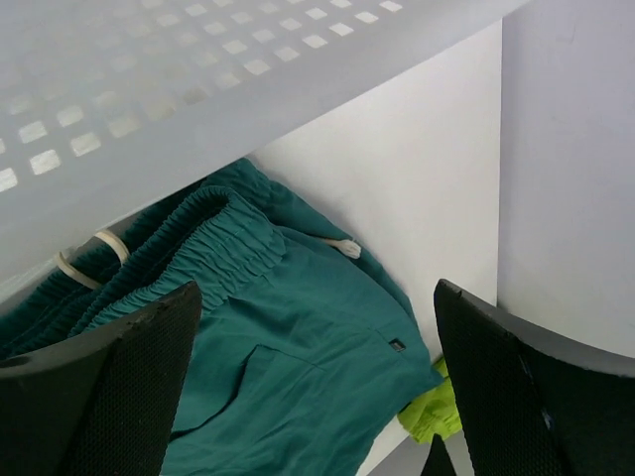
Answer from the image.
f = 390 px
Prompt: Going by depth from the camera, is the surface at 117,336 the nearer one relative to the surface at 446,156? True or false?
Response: True

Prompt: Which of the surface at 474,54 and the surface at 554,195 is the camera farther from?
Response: surface at 554,195

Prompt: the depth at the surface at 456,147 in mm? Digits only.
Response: 356

